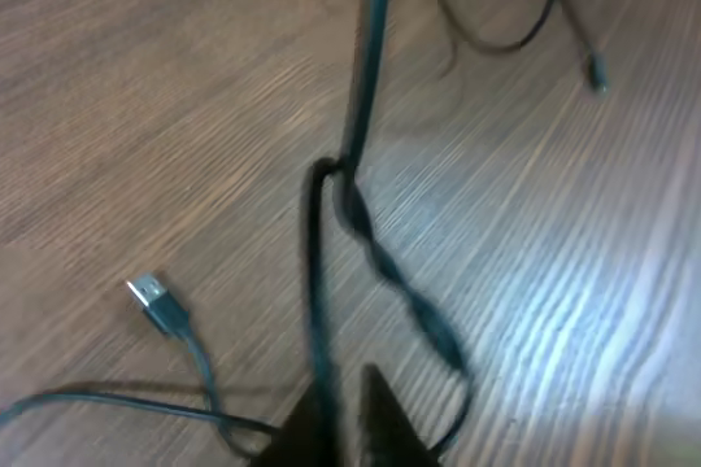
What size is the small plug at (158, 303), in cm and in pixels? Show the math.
Real size ~ 3.4 cm
Opposite edges: (137, 279), (186, 336)
Size in the image = sqrt((186 - 137)**2 + (336 - 279)**2) = 75 px
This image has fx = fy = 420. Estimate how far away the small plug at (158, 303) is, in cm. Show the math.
Depth = focal length * real size / size in the image = 420 * 3.4 / 75 = 19.0 cm
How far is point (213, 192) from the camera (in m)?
0.212
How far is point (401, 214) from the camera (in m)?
0.242
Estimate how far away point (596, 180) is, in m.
0.307
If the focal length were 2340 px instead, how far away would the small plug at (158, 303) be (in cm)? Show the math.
Depth = focal length * real size / size in the image = 2340 * 3.4 / 75 = 106.1 cm
